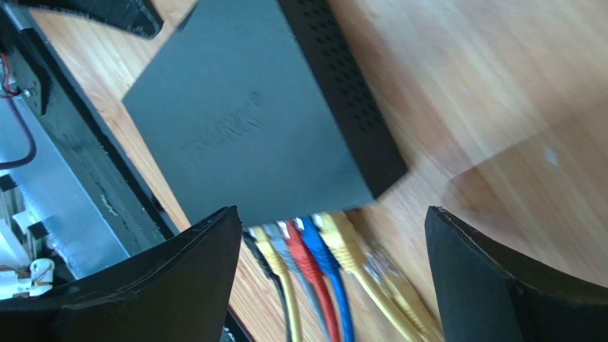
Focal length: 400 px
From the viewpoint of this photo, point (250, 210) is 20.6 centimeters away.
